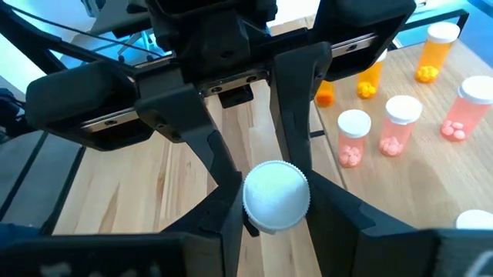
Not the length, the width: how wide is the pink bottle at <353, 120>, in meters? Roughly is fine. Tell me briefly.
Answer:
Approximately 0.02 m.
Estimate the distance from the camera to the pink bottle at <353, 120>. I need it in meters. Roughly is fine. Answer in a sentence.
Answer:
That's 0.21 m.
